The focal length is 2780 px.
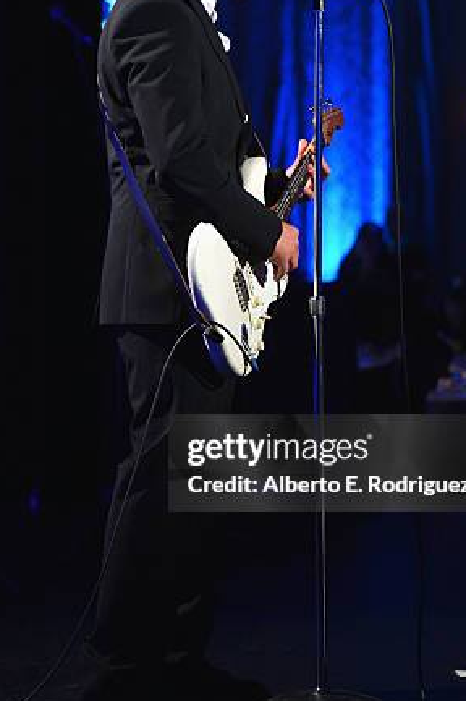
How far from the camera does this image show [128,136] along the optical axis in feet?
17.2

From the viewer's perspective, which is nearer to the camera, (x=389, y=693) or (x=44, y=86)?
(x=389, y=693)

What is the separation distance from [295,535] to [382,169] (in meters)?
12.8

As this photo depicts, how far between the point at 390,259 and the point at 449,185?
670 centimetres

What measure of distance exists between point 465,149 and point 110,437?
11.9 meters

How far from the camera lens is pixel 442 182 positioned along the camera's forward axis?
22424 mm

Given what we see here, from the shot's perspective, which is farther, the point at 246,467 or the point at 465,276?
the point at 465,276

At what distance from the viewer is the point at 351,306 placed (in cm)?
1209

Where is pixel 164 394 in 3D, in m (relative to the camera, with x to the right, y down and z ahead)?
(-0.13, 0.08, 5.19)

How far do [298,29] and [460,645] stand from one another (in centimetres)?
1605

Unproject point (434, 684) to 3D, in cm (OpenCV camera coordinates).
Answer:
(43, 70, 587)

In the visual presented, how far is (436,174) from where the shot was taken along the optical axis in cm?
2222

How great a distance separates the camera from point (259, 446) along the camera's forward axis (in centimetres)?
547

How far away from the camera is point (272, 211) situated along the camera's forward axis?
536cm

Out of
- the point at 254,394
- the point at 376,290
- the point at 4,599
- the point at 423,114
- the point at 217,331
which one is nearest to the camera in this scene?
the point at 217,331

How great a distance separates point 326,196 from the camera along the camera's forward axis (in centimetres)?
2229

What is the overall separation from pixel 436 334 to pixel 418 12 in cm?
1032

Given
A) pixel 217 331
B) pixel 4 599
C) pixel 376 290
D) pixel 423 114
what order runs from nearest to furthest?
pixel 217 331 < pixel 4 599 < pixel 376 290 < pixel 423 114

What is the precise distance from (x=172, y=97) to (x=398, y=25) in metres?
17.6

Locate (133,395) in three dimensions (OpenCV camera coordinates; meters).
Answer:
(-0.19, 0.09, 5.30)

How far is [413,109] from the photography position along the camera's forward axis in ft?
73.1

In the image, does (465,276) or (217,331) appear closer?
(217,331)

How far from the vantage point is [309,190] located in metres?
5.88
